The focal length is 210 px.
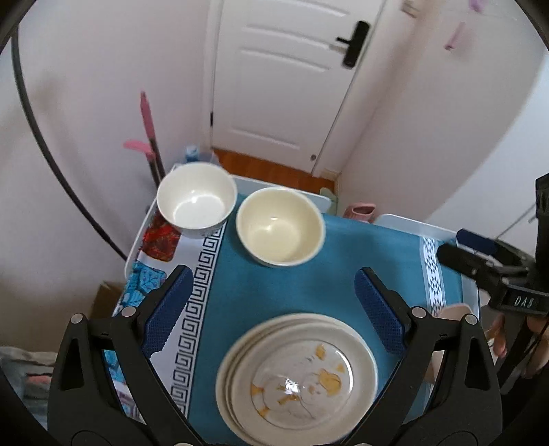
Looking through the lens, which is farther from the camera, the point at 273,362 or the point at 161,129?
the point at 161,129

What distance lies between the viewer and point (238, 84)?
0.86 metres

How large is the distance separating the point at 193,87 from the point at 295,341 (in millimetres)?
1036

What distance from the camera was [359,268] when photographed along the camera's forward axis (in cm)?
30.4

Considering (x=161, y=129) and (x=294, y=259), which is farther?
(x=161, y=129)

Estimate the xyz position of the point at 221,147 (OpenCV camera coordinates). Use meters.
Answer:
(-0.312, -0.450, 1.214)

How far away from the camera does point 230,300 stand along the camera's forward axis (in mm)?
242

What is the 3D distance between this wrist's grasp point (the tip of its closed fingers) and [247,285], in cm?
13.9

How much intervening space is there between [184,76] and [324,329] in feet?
3.17

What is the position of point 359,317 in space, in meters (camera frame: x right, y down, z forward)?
(0.124, 0.140, 0.262)

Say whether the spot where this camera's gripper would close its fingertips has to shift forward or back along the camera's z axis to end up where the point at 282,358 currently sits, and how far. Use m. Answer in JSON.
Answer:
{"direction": "forward", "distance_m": 0.071}

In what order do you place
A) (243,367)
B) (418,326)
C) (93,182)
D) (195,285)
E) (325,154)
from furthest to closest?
(325,154)
(93,182)
(195,285)
(243,367)
(418,326)

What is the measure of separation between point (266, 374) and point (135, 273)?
0.20m

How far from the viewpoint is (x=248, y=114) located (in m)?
1.01

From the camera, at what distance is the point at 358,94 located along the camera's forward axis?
0.82 meters

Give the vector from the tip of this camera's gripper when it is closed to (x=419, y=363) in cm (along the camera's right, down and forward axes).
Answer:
(4.7, 1.1, -8.8)

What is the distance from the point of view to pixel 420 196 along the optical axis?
52.4 cm

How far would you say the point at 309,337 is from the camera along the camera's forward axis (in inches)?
8.46

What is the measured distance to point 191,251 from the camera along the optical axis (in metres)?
0.26

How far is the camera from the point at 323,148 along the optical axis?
114.0 centimetres

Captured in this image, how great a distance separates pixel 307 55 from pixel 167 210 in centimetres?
88.7

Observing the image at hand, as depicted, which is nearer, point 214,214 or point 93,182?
point 214,214

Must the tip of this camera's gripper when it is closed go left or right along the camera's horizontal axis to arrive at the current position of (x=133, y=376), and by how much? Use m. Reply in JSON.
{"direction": "left", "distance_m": 0.041}

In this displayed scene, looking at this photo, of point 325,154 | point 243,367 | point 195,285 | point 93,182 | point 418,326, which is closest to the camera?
point 418,326

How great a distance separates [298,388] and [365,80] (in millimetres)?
1089

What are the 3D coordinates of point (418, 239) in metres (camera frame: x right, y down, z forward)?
(0.306, 0.040, 0.365)

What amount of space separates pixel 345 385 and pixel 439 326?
0.22 m
